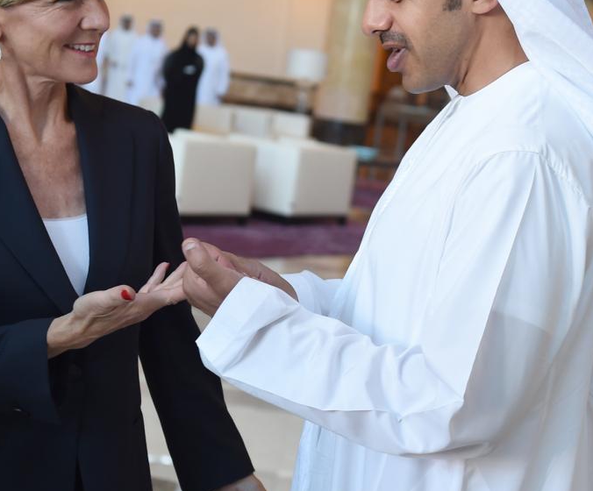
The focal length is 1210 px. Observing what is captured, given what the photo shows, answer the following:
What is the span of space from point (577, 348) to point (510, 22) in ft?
1.56

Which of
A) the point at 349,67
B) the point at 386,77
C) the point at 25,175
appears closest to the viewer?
the point at 25,175

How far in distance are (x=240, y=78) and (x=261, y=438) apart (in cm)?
1934

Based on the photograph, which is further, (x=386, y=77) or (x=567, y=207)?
(x=386, y=77)

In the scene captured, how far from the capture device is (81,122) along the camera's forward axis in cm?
193

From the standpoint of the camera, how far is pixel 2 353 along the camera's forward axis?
168 centimetres

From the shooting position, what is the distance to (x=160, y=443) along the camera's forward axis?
4.79 m

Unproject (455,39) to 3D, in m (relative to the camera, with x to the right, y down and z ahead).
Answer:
(0.23, -0.30, 1.73)

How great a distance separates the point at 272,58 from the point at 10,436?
2315 cm

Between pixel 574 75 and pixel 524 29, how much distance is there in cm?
9

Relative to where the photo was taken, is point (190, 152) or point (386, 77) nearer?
point (190, 152)

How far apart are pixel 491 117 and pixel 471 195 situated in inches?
6.2

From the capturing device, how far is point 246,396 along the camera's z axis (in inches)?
225

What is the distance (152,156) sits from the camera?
78.6 inches

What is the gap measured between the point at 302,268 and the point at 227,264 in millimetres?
7507

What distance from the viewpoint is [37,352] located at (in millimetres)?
1674

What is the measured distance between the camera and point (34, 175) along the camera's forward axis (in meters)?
1.88

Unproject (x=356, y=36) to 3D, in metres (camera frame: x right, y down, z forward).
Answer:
(1.04, -3.62, 20.91)

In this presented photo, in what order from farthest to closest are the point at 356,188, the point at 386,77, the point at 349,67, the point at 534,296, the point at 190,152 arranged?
the point at 386,77, the point at 349,67, the point at 356,188, the point at 190,152, the point at 534,296

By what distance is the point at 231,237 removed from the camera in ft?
34.2

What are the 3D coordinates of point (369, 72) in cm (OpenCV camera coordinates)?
(130, -306, 2140)

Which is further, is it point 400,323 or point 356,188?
point 356,188

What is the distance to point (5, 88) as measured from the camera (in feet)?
6.29
